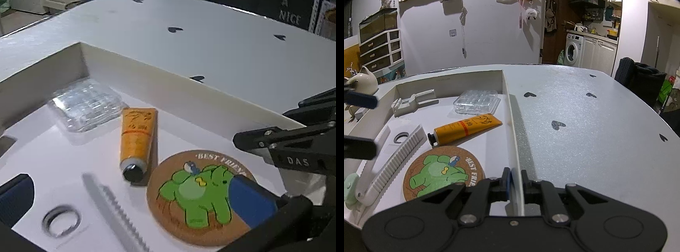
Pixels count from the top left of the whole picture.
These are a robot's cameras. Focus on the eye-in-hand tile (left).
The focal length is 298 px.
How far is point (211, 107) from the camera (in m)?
0.297
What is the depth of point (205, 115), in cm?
30.6
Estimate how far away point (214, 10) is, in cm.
62.7
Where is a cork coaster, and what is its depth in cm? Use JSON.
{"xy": [201, 196], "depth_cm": 23.0}
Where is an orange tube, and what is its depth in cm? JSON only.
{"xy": [137, 142], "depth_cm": 27.0}
